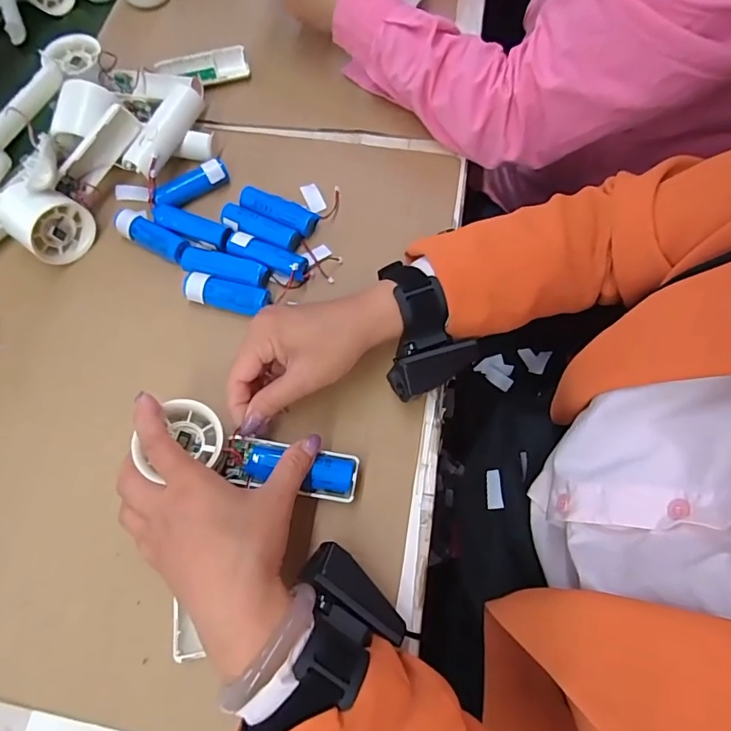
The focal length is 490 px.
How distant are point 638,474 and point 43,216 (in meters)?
0.486

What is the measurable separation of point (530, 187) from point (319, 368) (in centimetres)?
39.9

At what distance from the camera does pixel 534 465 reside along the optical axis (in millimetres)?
419

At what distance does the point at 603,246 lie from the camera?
36.3 cm

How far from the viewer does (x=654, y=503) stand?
275 millimetres

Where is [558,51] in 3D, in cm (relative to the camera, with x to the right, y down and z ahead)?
(14.8, -24.1, 37.2)

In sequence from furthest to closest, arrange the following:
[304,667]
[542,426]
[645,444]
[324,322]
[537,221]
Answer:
[542,426], [537,221], [324,322], [645,444], [304,667]

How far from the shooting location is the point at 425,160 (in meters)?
0.486

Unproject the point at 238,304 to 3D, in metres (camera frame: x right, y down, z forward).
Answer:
(-0.107, -0.051, 0.407)

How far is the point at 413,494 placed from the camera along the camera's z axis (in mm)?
360

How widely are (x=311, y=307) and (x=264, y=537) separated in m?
0.153

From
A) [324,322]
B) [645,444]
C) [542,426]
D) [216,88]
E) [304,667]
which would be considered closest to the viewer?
[304,667]

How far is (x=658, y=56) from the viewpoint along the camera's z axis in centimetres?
34.2

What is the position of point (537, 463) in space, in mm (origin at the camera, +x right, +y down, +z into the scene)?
(148, 84, 417)

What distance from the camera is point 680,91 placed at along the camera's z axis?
35.8 cm

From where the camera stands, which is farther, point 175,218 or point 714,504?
point 175,218

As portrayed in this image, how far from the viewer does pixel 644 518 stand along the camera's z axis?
10.93 inches

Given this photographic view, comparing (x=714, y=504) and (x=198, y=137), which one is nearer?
(x=714, y=504)

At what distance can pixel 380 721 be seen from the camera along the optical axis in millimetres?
239

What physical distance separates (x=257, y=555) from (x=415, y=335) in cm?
18.3

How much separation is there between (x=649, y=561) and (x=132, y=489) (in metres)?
0.306

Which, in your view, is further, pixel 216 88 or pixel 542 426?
pixel 216 88

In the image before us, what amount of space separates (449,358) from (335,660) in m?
0.210
